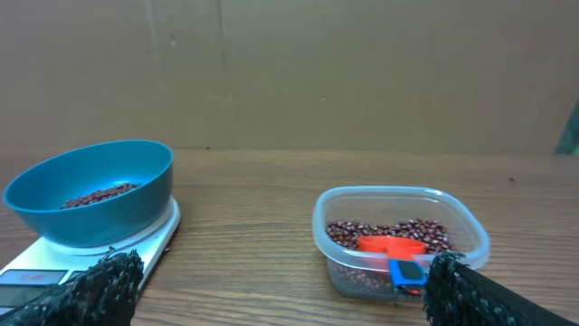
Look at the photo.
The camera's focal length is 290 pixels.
Say how far the plain tan wall at (362, 72) is from point (459, 124). Tell me briefly.

roughly 22.1cm

In this image, is the plain tan wall at (362, 72) over 30cm away from the camera? Write 1 for yes and 0 for no.

1

If I drew a straight line from point (385, 240) to point (400, 154), how long would it be? Tell me briefly.

approx 33.0cm

Distance of point (303, 261) relative to point (366, 271)? Tell me briefly.

Straight line: 10.4cm.

Depth to point (208, 300), please. Tell me briefly.

The depth is 29.9cm.

What distance separates point (400, 154) from the camera? Tell me briefly.

Close to 60.0cm.

